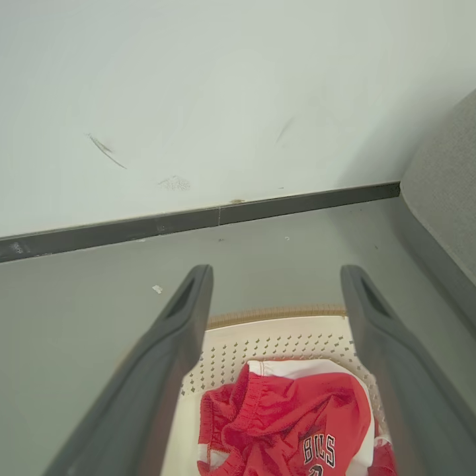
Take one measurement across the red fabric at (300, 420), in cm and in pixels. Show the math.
True size ≈ 17.6 cm
Endpoints: (201, 420), (369, 420)
Apparent size = 369 - 201 = 168 px
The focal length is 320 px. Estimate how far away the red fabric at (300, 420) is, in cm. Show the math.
Depth = focal length * true size / apparent size = 320 * 17.6 / 168 = 33.5 cm
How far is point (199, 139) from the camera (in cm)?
44.2
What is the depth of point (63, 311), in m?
0.42
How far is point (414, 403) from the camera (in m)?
0.06
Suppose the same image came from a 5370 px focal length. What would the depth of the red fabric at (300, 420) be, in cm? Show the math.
Depth = focal length * true size / apparent size = 5370 * 17.6 / 168 = 562.6 cm
